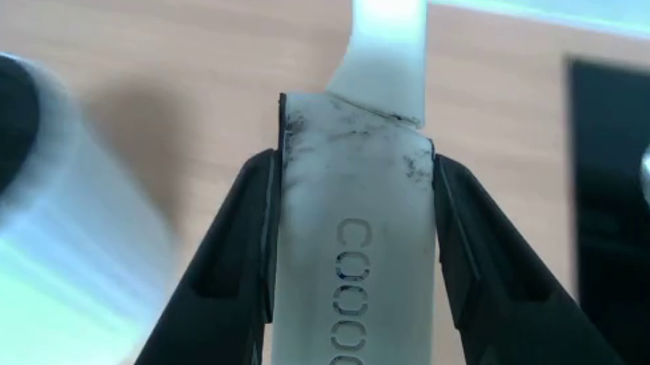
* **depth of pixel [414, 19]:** 13.4 cm
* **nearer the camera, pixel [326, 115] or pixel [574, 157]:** pixel [326, 115]
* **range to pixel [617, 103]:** 50.3 cm
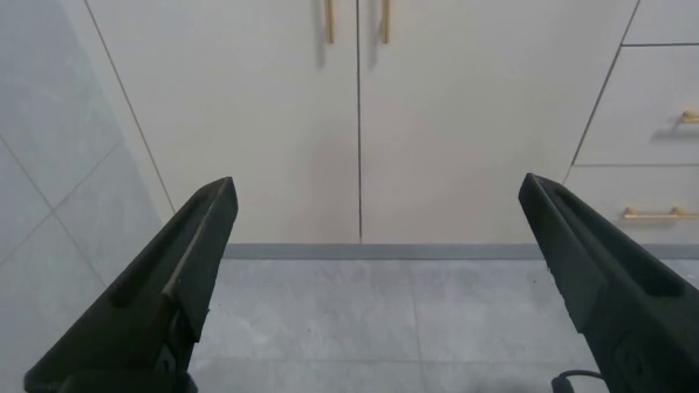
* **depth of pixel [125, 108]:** 70.1 cm
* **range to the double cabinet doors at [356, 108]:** 69.3 cm
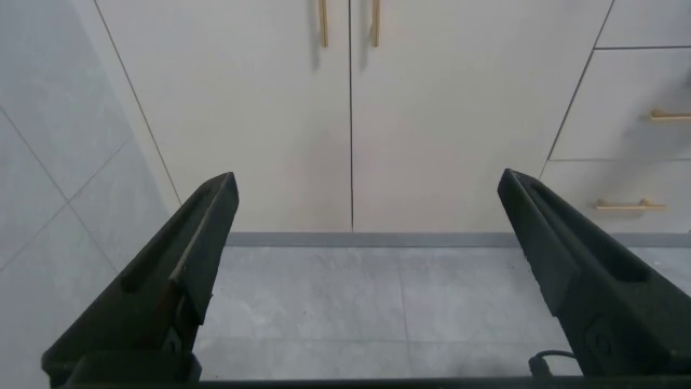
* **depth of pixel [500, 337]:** 81.8 cm
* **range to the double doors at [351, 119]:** 70.6 cm
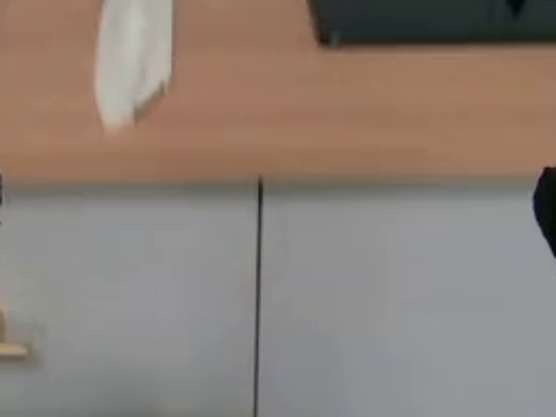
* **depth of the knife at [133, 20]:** 38.9 cm
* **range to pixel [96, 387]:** 46.5 cm
